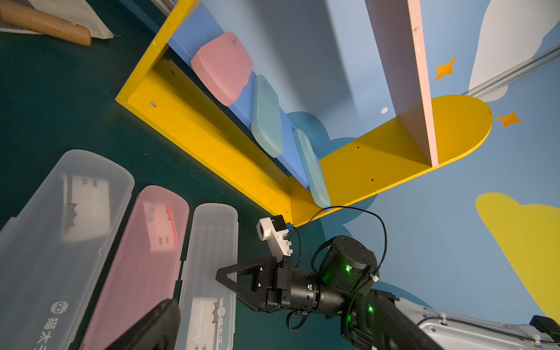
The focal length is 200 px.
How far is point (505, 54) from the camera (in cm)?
63.6
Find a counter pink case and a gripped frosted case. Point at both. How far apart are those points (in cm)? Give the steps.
Counter pink case: pixel (145, 243), depth ≈ 25.8 cm
Gripped frosted case: pixel (212, 239), depth ≈ 34.6 cm
Offset in the image plane ≈ 6.2 cm
Depth offset = 34.6 − 25.8 = 8.8 cm
Total distance = √(offset in the image plane² + depth offset²) = √(6.2² + 8.8²) = 10.8 cm
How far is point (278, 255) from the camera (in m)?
0.315
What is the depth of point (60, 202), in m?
0.207
